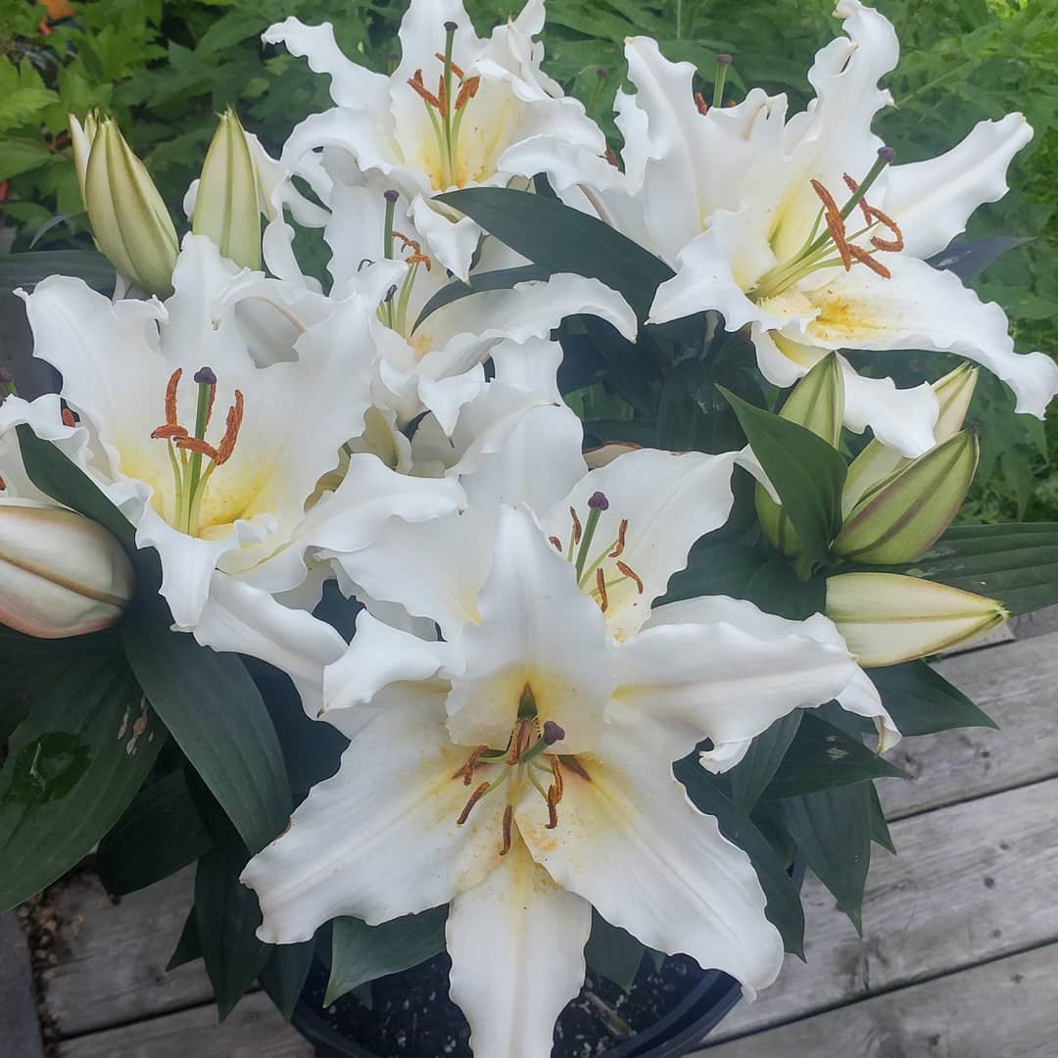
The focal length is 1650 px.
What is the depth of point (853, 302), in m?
0.721
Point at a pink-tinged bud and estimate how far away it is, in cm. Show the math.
Position in the image: (904, 616)
Edge pixels: (824, 609), (1004, 620)
Size in pixels = sqrt((1004 - 824)^2 + (620 - 609)^2) = 180 px
Physical size ≈ 6.8 cm
Distance from the camera = focal length * physical size / size in pixels = 1650 * 6.8 / 180 = 62.3 cm
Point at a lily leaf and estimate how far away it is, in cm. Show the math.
Position in the image: (214, 724)
Edge pixels: (144, 613), (281, 830)
Size in pixels = sqrt((281 - 144)^2 + (830 - 613)^2) = 257 px
Physical size ≈ 9.8 cm
Distance from the camera = focal length * physical size / size in pixels = 1650 * 9.8 / 257 = 62.9 cm
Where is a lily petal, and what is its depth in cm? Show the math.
Position in the image: (645, 841)
Edge pixels: (564, 768), (774, 978)
Size in pixels = sqrt((774 - 564)^2 + (978 - 768)^2) = 297 px
Physical size ≈ 10.7 cm
Distance from the camera = focal length * physical size / size in pixels = 1650 * 10.7 / 297 = 59.4 cm
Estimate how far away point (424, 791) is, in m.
0.607
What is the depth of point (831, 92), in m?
0.690
